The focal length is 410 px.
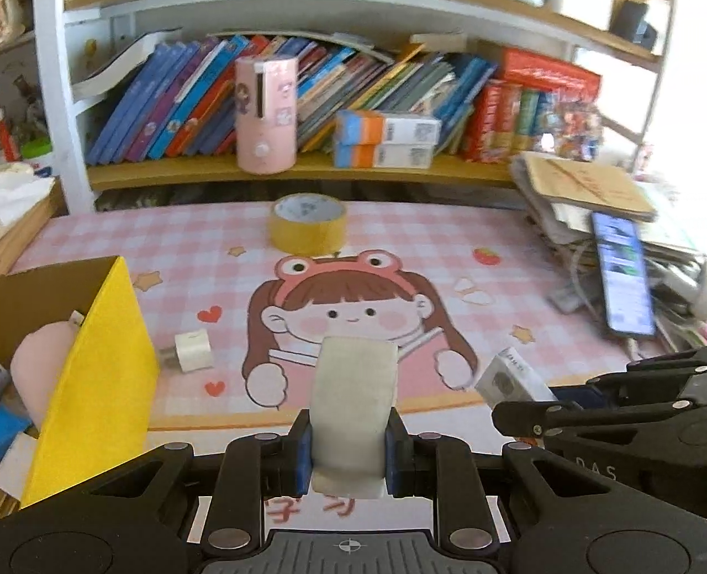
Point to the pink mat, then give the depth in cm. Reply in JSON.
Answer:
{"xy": [509, 245], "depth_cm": 52.7}

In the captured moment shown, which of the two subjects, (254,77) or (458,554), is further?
(254,77)

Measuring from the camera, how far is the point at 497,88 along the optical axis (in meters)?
0.592

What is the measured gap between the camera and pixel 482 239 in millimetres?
535

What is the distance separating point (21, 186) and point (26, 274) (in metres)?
0.235

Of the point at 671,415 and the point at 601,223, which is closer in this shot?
the point at 671,415

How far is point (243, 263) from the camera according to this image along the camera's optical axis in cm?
44.8

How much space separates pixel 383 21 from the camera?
25.12 inches

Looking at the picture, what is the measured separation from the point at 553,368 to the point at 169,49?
64.8 centimetres

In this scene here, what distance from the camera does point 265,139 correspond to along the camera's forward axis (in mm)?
516

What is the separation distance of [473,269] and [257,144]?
1.060 ft

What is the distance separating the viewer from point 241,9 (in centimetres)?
59.9

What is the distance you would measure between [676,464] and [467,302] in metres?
0.348

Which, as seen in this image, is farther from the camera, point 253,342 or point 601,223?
point 601,223

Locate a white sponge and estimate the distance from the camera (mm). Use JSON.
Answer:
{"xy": [353, 396], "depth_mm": 130}

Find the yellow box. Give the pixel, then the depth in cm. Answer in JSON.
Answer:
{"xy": [92, 378], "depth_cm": 19.4}

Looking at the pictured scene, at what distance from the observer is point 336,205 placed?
19.37 inches

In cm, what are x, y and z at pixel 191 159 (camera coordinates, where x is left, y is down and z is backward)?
(25.2, -20.3, -59.0)

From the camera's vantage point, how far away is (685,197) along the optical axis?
754 millimetres

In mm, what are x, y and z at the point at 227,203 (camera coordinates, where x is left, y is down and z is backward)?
(178, -121, -559)
